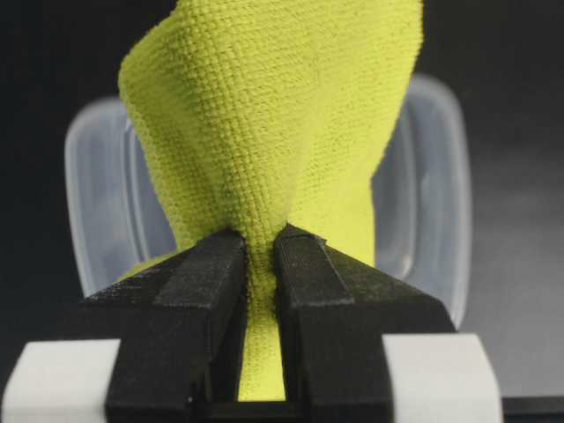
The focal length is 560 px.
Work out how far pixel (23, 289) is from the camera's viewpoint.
It's 38.5 cm away.
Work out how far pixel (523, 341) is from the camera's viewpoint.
It's 38.8 cm away.
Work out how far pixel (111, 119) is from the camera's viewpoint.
It's 35.4 cm away.
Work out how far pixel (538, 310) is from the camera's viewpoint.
It's 38.3 cm away.
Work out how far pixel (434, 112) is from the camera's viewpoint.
It's 36.0 cm away.
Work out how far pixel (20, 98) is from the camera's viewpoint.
It's 36.0 cm away.
